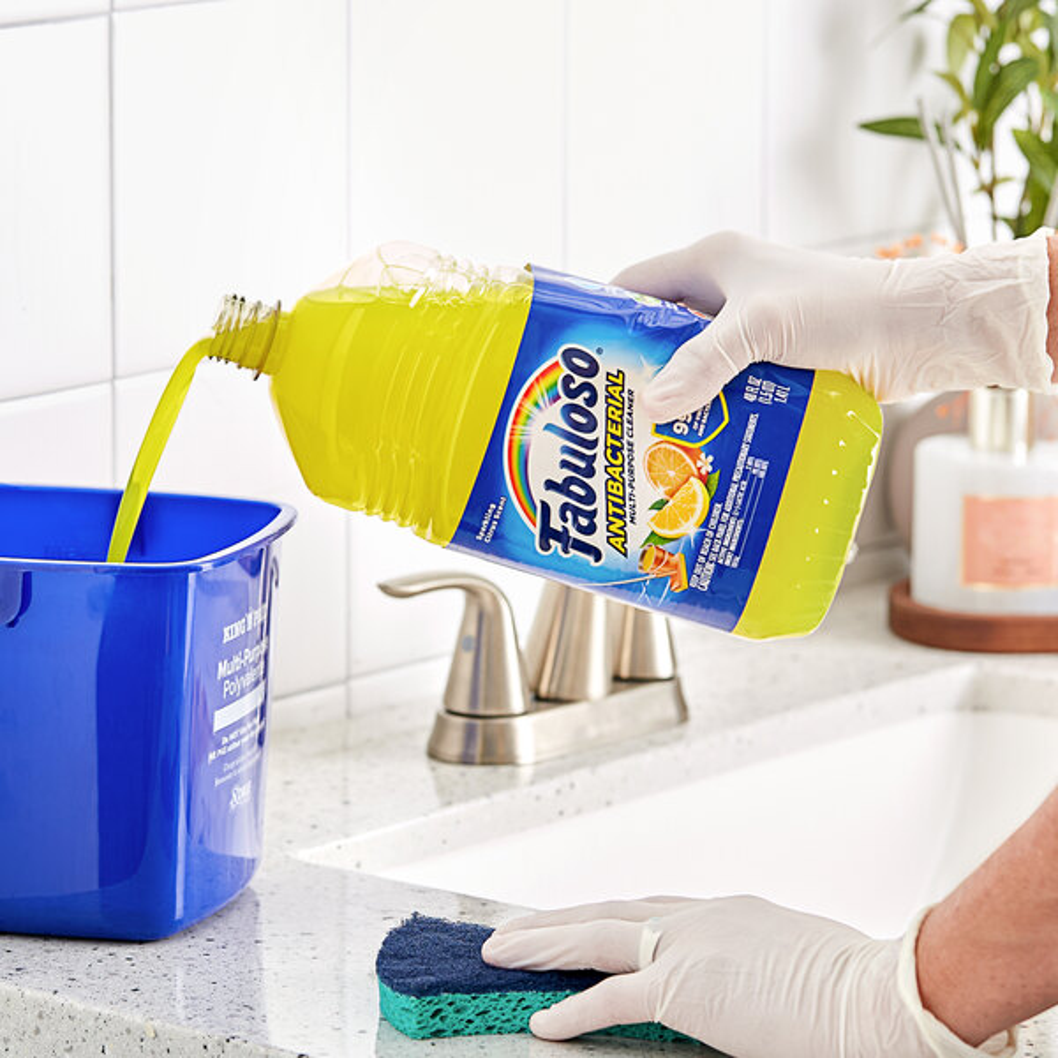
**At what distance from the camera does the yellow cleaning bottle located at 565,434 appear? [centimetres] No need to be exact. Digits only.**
137

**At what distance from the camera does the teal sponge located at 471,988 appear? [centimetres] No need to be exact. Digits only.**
129

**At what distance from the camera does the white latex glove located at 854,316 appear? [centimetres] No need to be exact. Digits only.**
142

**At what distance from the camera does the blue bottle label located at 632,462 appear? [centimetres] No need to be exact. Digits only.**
138

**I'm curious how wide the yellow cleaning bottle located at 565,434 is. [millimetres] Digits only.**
122

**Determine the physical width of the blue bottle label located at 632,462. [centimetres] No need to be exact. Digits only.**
14

